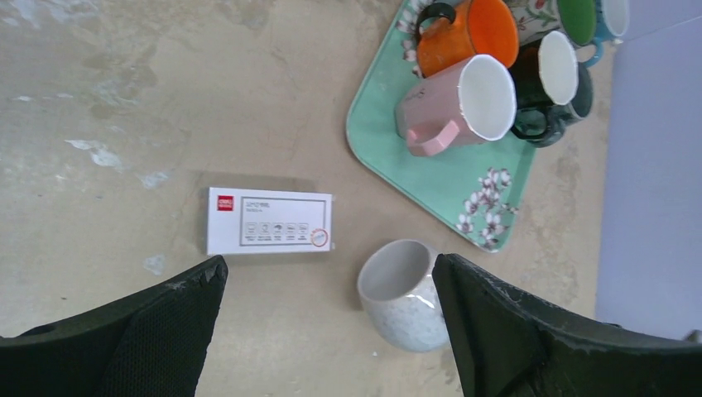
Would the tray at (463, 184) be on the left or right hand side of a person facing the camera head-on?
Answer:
left
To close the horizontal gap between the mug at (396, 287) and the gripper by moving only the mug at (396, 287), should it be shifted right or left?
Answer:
left
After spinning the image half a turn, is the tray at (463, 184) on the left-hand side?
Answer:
yes
